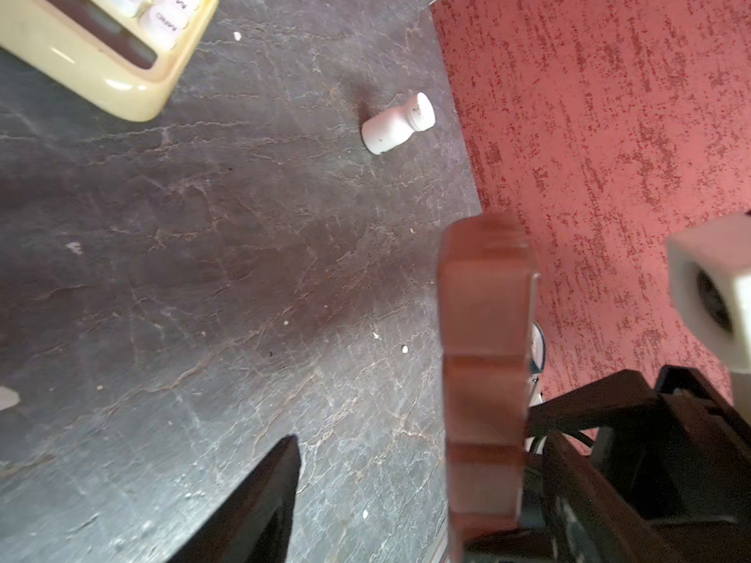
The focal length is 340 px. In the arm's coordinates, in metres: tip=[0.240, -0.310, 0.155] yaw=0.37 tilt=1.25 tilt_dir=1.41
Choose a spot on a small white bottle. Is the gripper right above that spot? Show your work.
Small white bottle: pixel (389, 128)
Where the gripper would land: (164, 457)
Error right in the image ≈ 0.102 m
Error up in the image ≈ 0.271 m
Image right, in the arm's axes = (cos(yaw), sin(yaw)) = (cos(0.37), sin(0.37)) = (0.932, 0.362)
Image up, in the arm's axes = (-sin(yaw), cos(yaw)) = (-0.362, 0.932)
Move = error right * image right + error up * image up = 0.102 * (0.932, 0.362) + 0.271 * (-0.362, 0.932) = (-0.003, 0.289) m
New position = tip + move = (0.240, -0.310) + (-0.003, 0.289) = (0.237, -0.021) m
Length of the move = sqrt((-0.003)^2 + 0.289^2) = 0.289 m
Lined up (within 0.02 m)? 0.289 >= 0.02, so no
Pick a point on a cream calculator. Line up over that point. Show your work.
Cream calculator: pixel (106, 21)
Where the gripper would land: (164, 457)
Error right in the image ≈ -0.091 m
Error up in the image ≈ 0.174 m
Image right, in the arm's axes = (cos(yaw), sin(yaw)) = (cos(0.37), sin(0.37)) = (0.932, 0.362)
Image up, in the arm's axes = (-sin(yaw), cos(yaw)) = (-0.362, 0.932)
Move = error right * image right + error up * image up = -0.091 * (0.932, 0.362) + 0.174 * (-0.362, 0.932) = (-0.148, 0.129) m
New position = tip + move = (0.240, -0.310) + (-0.148, 0.129) = (0.092, -0.181) m
Length of the move = sqrt((-0.148)^2 + 0.129^2) = 0.196 m
Lined up to begin with (within 0.02 m)? 0.196 >= 0.02, so no
